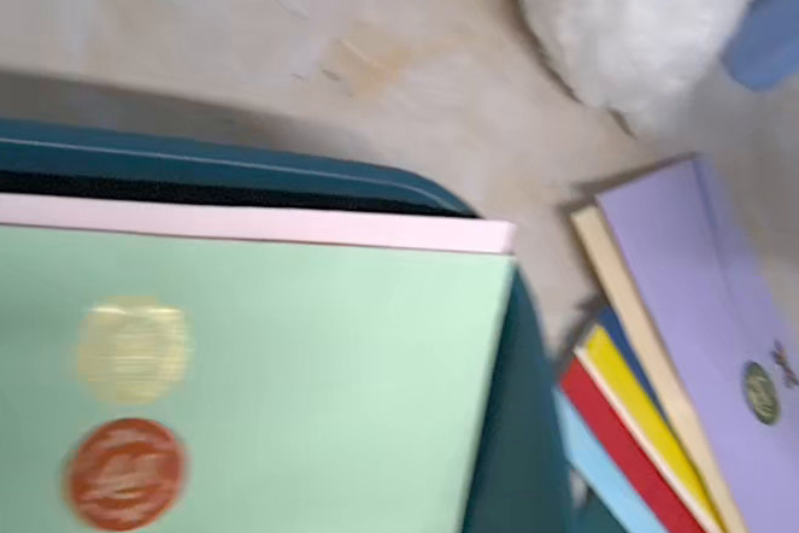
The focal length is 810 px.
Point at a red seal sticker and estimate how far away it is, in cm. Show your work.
Pixel: (122, 475)
Opposite edges: (87, 437), (163, 512)
Size in the image = √((163 − 87)² + (512 − 437)²) = 107 px
Actual size ≈ 2.6 cm
Distance from the camera = focal length × actual size / size in the image = 810 × 2.6 / 107 = 19.7 cm
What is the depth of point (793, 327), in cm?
44.4
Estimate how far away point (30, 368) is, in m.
0.174
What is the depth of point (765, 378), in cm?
41.7
